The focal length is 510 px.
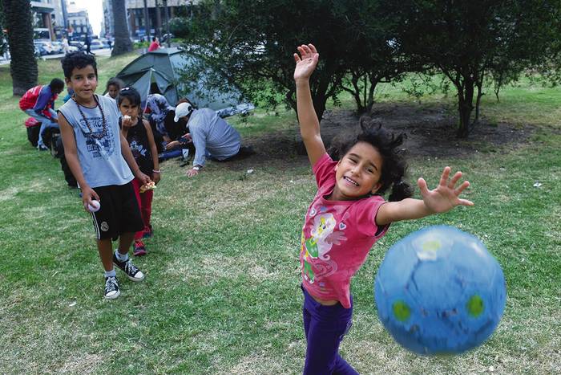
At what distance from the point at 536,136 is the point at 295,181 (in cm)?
426

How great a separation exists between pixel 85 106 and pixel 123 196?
2.27ft

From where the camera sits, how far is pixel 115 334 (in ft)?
11.0

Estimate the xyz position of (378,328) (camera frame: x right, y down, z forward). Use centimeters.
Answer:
(63, 91, 325)

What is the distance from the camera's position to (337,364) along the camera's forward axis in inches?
94.3

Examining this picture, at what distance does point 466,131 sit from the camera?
8.31 m

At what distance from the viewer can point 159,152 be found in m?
8.16

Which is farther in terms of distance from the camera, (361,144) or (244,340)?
(244,340)

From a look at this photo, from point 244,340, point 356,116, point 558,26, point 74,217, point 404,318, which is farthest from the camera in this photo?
point 356,116

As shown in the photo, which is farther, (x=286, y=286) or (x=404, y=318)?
(x=286, y=286)

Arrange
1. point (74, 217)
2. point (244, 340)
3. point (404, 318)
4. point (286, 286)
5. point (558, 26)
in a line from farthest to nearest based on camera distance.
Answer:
point (558, 26)
point (74, 217)
point (286, 286)
point (244, 340)
point (404, 318)

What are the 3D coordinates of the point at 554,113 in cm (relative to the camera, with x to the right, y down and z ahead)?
(529, -142, 978)

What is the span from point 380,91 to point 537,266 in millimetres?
10602

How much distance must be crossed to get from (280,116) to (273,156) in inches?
140

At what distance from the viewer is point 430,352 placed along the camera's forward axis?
6.22 feet

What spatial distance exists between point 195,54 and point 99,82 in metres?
13.3

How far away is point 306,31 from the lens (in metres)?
6.80

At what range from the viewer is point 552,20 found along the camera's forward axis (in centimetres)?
710

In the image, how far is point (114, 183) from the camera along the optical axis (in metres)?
3.62

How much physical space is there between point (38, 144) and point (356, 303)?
7786 millimetres

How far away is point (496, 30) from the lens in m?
7.35

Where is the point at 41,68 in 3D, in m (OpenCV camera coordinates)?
(-12.35, -6.12, 26.17)

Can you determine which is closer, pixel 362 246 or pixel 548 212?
pixel 362 246
